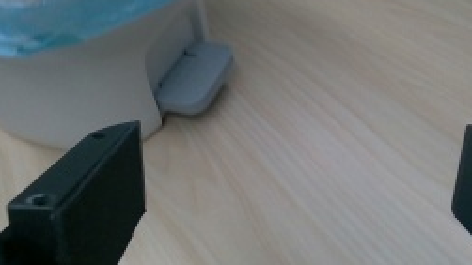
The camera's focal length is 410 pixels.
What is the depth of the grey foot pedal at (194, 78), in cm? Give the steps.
True size ≈ 3.9 cm
Edges: (173, 65), (216, 93)
Size in the image = √((216 − 173)² + (93 − 65)²) = 51 px
Distance from the camera = focal length × true size / size in the image = 410 × 3.9 / 51 = 31.4 cm
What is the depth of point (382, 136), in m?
0.28
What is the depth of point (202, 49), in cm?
30.7
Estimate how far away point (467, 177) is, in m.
0.10
